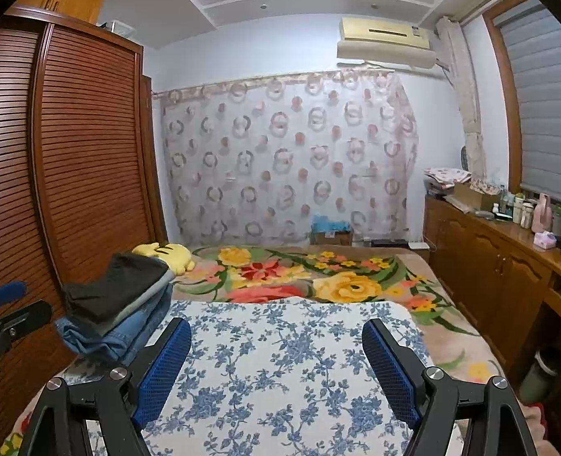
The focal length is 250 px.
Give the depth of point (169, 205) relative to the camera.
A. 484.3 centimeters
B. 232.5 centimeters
B. 232.5 centimeters
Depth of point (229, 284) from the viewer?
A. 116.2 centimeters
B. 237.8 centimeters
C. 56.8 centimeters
A. 116.2 centimeters
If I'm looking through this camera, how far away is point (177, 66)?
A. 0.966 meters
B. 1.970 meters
B. 1.970 meters
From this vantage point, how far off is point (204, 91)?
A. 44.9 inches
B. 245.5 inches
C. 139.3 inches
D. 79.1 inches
D. 79.1 inches
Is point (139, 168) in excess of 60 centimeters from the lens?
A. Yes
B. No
A. Yes
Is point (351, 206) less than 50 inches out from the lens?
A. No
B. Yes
A. No
